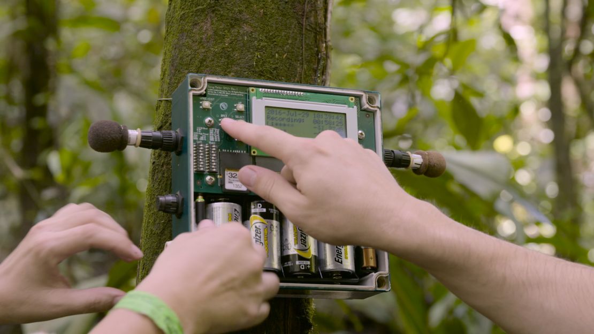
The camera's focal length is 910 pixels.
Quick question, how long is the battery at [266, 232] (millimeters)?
65
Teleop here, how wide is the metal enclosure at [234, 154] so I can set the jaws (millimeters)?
186
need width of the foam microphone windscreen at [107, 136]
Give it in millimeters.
34
